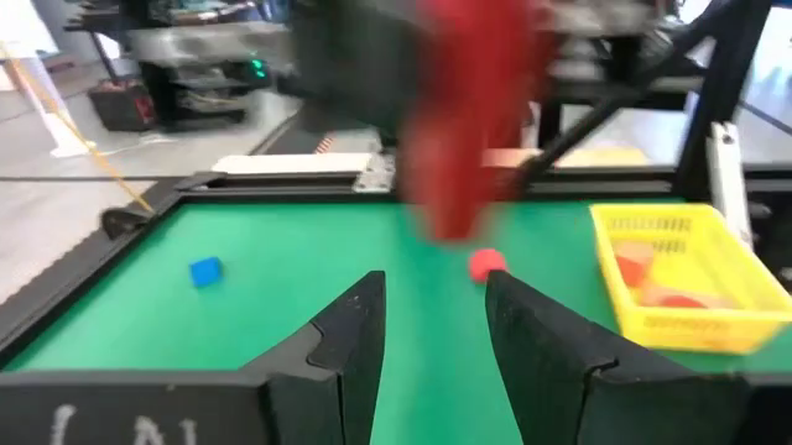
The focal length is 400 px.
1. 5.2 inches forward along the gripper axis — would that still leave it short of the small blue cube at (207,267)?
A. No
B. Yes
B
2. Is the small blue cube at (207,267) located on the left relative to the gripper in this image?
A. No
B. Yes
B
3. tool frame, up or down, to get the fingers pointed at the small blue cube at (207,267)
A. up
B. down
B
